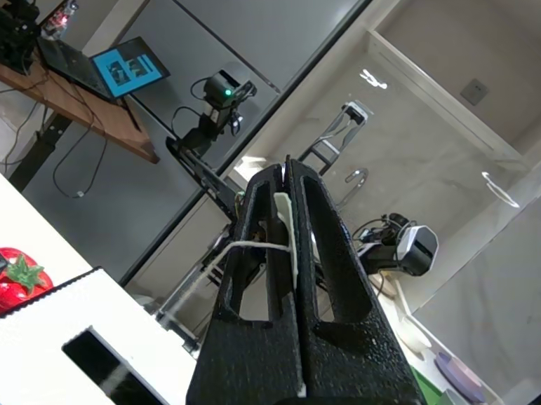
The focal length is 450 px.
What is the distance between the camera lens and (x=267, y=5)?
1621 millimetres

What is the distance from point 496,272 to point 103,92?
4.526 ft

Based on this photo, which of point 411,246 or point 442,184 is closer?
point 411,246

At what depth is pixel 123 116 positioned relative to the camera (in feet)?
4.612

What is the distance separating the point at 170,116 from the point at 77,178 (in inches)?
17.71

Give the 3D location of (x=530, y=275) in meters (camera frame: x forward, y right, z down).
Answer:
(1.483, 0.827, 0.234)

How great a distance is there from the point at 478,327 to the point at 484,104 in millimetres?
988

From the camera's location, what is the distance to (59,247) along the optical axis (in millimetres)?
530

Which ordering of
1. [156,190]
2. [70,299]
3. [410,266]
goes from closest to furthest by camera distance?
[70,299], [410,266], [156,190]

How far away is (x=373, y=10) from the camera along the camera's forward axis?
1.666m

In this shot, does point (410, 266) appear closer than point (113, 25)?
Yes

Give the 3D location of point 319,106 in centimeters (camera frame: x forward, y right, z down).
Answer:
(209.8, 22.5, -44.0)

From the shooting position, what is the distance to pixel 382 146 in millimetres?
2045

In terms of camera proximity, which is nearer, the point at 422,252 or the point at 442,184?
the point at 422,252

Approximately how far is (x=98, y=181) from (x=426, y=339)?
1295 millimetres

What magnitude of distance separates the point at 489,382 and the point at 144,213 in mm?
1325

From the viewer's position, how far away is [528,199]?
1.501 m

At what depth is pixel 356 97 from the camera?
2060 millimetres

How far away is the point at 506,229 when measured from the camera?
1.491 metres

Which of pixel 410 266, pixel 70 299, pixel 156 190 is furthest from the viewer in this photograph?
pixel 156 190

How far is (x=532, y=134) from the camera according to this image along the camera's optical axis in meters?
1.843

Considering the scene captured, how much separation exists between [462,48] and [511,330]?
46.97 inches

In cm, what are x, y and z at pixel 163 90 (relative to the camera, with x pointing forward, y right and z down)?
(171.3, -40.9, -43.0)
